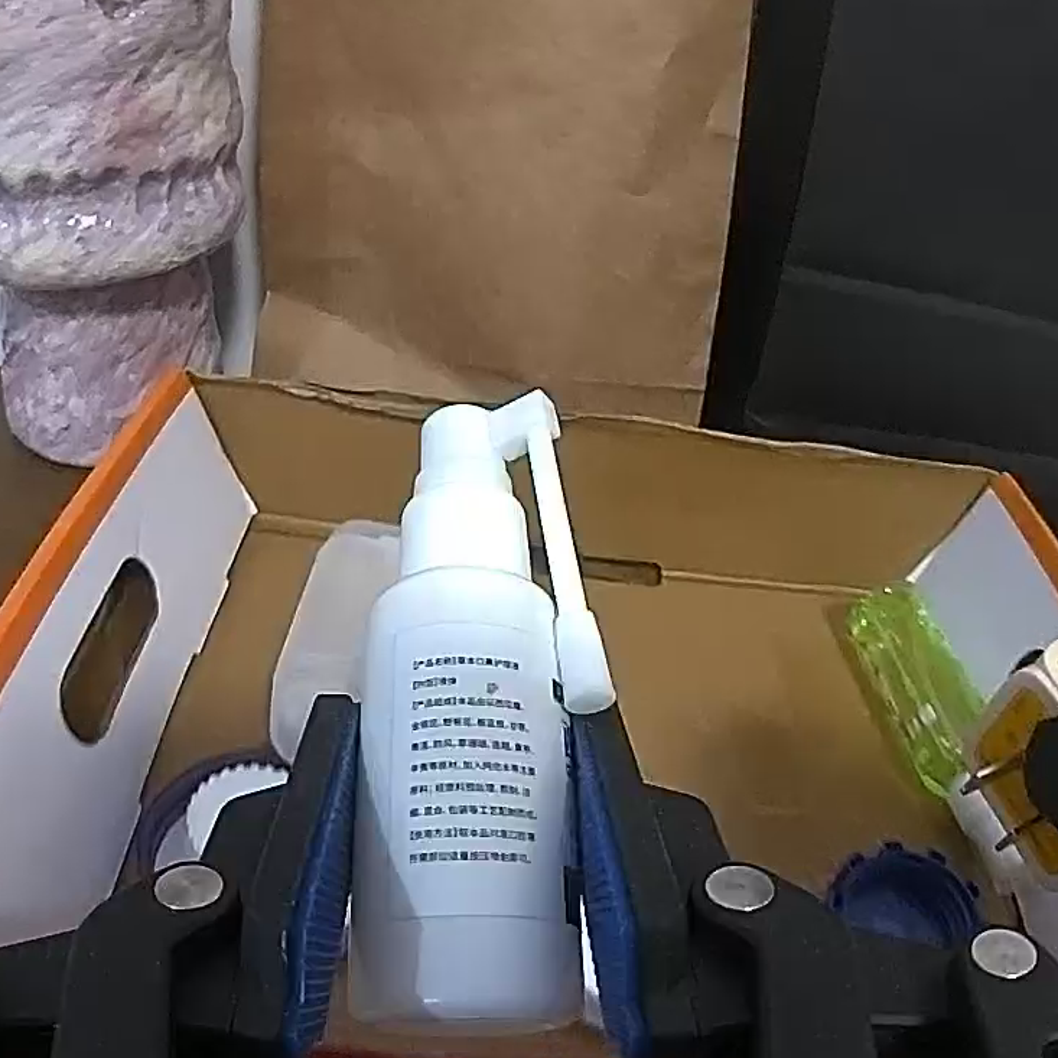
Input: Does dragging the mottled pink vase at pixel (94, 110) leftward take it away from the middle of the image?
[A] yes
[B] no
Output: [A]
Input: If the image were cropped to keep only x < width / 2, would the mottled pink vase be cut out?
[A] yes
[B] no
Output: [B]
Input: Suppose you list the objects from nearest to farthest relative to the camera. Is the mottled pink vase listed earlier than the white bottle at pixel (464, 937)?
[A] yes
[B] no
Output: [B]
Input: Scrolling through this picture from its upper end, which of the white bottle at pixel (464, 937) or the mottled pink vase do you come across first?
[A] the white bottle
[B] the mottled pink vase
Output: [B]
